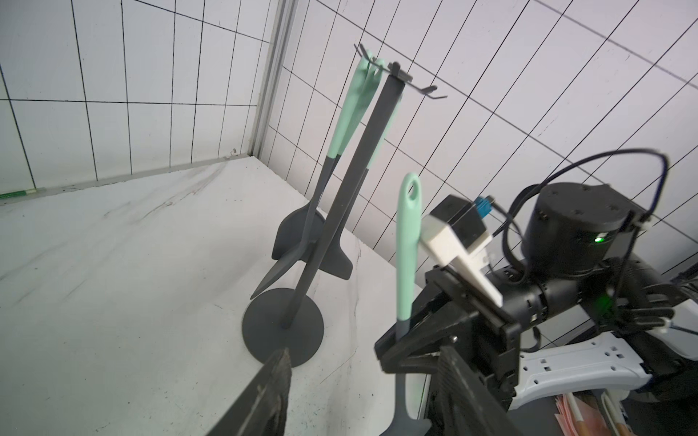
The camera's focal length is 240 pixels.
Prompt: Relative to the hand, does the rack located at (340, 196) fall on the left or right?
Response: Should be left.

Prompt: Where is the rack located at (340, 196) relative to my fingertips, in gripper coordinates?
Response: Shift 2.4 cm to the left, 2.0 cm down and 20.7 cm forward.

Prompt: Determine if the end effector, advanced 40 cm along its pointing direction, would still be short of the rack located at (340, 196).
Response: No

